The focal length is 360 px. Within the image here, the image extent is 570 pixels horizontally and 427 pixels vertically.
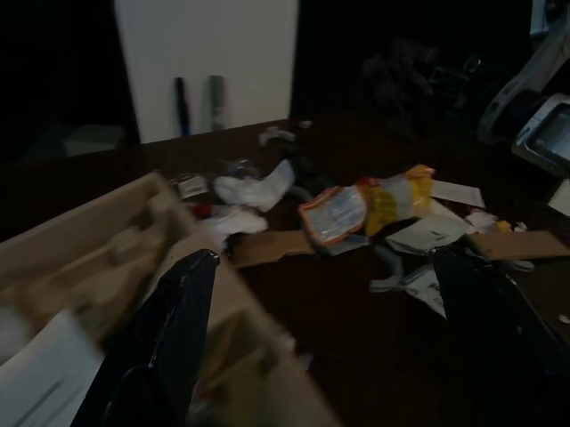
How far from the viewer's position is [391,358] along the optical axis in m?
0.310

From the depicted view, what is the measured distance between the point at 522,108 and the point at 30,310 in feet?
1.253

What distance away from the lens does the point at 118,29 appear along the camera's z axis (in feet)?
2.064

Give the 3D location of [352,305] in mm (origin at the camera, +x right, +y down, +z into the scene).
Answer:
(62, 92, 352)

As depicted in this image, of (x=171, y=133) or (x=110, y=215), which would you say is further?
(x=171, y=133)

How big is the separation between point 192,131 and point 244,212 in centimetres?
45.2

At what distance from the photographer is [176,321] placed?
0.250ft

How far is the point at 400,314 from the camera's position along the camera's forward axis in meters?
0.347

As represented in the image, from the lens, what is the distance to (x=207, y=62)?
0.701 m

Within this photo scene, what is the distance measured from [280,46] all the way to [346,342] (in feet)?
2.002

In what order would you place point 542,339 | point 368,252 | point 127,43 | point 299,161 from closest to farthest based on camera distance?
point 542,339, point 368,252, point 299,161, point 127,43

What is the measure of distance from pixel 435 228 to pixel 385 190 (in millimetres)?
77

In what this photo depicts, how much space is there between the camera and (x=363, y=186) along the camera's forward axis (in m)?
0.457

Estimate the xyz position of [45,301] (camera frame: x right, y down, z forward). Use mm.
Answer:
(-165, 61, 242)

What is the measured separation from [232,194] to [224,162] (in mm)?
111

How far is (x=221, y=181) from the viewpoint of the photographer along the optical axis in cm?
45.7

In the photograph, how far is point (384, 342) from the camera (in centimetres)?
32.1

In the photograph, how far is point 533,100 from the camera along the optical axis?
0.277 m

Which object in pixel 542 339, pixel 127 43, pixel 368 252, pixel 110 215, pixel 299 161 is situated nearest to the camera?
pixel 542 339

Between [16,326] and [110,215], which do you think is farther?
[110,215]

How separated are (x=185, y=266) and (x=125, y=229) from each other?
20.5cm

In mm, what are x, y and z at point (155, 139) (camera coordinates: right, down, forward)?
(-287, -156, 774)

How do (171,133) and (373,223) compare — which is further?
(171,133)
